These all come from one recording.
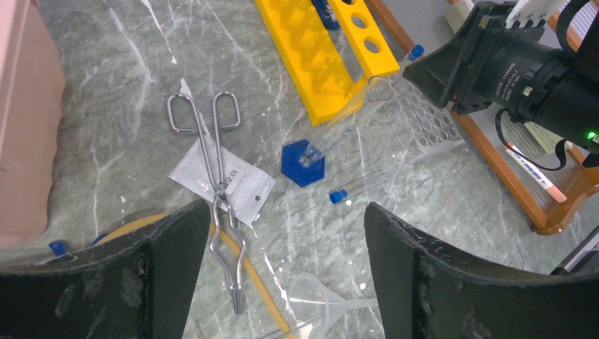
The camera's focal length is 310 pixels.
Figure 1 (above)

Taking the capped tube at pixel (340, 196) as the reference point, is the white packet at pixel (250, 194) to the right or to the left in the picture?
Left.

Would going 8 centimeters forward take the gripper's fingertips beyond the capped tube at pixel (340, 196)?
Nope.

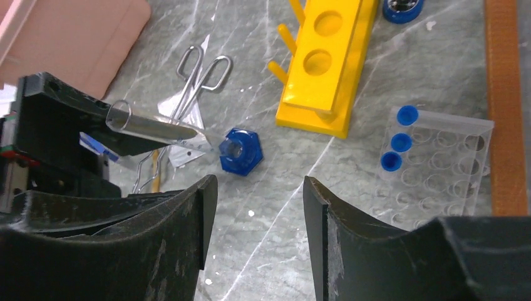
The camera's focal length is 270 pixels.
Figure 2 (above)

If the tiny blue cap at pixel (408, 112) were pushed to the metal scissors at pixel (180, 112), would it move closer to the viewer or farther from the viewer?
Farther.

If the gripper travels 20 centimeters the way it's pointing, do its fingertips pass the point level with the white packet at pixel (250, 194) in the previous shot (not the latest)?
Yep.

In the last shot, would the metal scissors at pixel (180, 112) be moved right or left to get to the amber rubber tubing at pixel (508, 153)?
Right.

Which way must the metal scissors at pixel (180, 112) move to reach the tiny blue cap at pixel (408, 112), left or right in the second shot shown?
Right.

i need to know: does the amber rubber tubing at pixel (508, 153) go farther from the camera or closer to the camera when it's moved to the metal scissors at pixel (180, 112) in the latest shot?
Farther.

